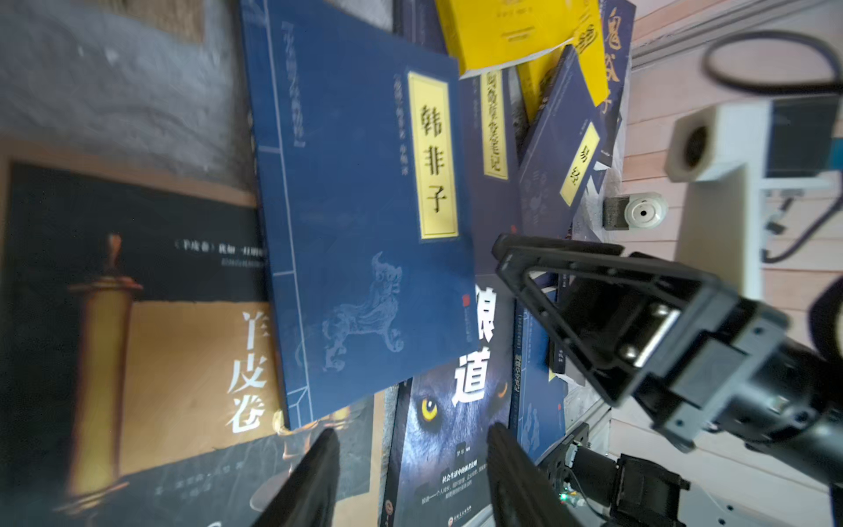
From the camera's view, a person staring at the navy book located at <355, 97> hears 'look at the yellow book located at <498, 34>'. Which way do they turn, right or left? right
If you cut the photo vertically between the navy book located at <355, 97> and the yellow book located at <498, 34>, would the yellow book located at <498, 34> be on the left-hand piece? no
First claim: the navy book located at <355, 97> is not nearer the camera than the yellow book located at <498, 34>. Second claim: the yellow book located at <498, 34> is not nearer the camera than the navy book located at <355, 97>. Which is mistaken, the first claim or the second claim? the first claim
